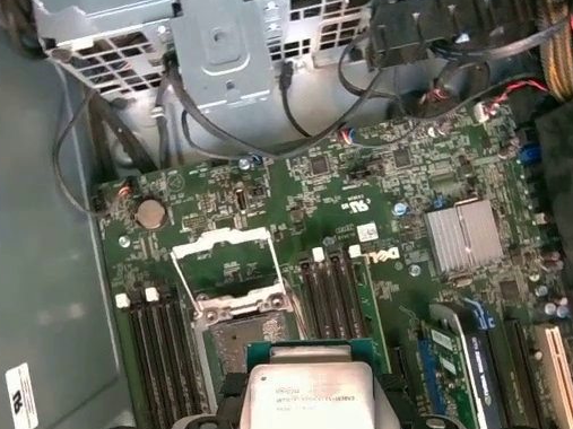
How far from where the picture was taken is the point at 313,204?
0.316m

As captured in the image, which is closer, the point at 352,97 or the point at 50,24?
the point at 50,24

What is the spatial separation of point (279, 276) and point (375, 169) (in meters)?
0.102

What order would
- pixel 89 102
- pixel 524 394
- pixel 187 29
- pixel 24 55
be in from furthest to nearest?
pixel 89 102
pixel 524 394
pixel 24 55
pixel 187 29

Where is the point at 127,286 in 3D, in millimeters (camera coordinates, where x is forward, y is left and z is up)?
(315, 112, -50)

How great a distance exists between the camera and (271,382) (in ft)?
0.489

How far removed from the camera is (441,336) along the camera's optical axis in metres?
0.263

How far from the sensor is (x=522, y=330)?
30.6cm

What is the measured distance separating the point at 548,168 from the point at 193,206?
236 millimetres

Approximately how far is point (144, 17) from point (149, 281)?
6.73 inches

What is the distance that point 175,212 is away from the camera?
31.8 cm

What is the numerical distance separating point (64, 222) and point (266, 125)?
0.152 meters

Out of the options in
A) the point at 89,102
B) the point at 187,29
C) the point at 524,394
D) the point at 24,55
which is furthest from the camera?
the point at 89,102

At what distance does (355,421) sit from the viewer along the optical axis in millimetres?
143

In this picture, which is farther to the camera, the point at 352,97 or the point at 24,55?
the point at 352,97

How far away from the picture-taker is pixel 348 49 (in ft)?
1.025

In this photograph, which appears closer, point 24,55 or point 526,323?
point 24,55

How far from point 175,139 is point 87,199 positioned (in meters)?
0.076

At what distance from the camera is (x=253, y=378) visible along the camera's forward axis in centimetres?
14.9

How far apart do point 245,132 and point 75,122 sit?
11.7cm

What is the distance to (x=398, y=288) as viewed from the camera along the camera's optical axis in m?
0.310

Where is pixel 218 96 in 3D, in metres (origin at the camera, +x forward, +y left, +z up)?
(0.240, 0.036, 0.063)

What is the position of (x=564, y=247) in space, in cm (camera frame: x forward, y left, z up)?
(28.4, -17.8, -2.1)
